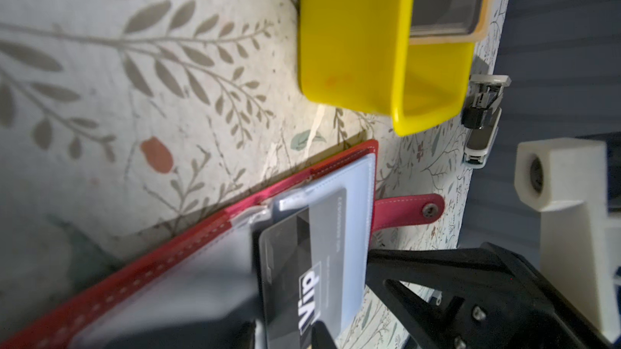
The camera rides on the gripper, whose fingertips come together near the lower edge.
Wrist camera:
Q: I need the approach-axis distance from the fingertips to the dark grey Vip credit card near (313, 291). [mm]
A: 14
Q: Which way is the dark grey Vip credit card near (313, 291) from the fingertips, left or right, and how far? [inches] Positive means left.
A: -0.5
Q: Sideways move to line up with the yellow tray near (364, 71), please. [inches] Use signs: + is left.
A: -0.9
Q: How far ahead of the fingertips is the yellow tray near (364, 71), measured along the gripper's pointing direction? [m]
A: 0.017
